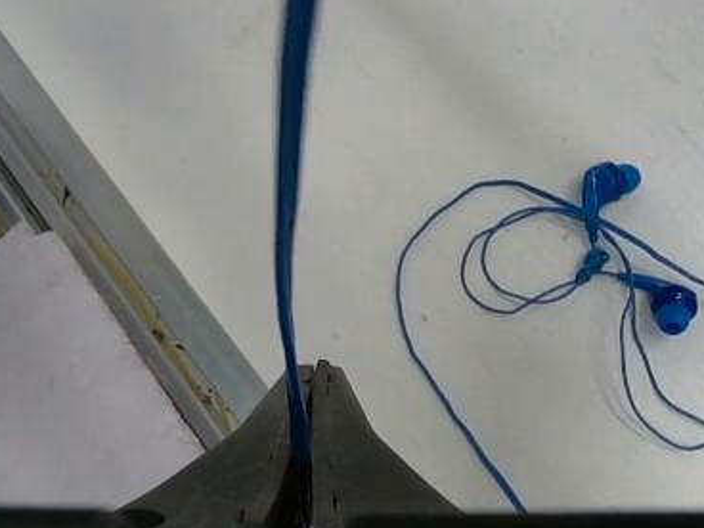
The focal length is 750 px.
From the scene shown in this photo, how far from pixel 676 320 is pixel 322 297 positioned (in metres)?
0.139

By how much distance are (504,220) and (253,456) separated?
0.229 m

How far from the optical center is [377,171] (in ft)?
1.073

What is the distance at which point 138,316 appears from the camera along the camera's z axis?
0.339m

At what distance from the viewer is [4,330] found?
347mm

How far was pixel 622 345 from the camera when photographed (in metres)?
0.281

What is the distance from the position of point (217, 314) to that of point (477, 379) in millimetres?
116

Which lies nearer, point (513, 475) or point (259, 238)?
point (513, 475)

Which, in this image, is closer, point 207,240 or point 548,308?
point 548,308

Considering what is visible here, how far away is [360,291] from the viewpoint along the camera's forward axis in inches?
12.46

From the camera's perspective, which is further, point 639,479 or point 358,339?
point 358,339

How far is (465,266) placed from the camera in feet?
1.015

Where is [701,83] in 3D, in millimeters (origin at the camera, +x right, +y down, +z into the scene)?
(141, -73, 306)

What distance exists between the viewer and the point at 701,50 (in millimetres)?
309

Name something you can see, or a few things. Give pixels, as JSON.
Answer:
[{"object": "cord", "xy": [291, 119]}]

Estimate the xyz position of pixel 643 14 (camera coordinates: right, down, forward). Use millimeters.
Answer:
(122, -104, 318)

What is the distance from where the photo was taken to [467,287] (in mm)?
307

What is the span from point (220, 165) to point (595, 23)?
0.174 m
